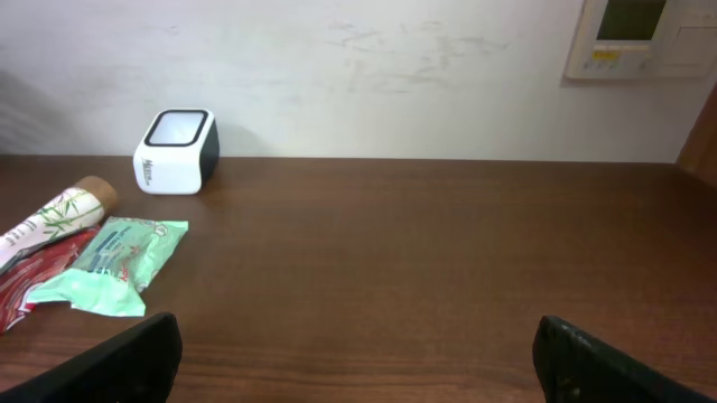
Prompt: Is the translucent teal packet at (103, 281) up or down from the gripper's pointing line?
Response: down

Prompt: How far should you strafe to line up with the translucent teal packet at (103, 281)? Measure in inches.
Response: left: 8.3

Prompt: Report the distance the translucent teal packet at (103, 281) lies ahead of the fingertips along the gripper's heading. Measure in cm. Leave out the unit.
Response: 17.3

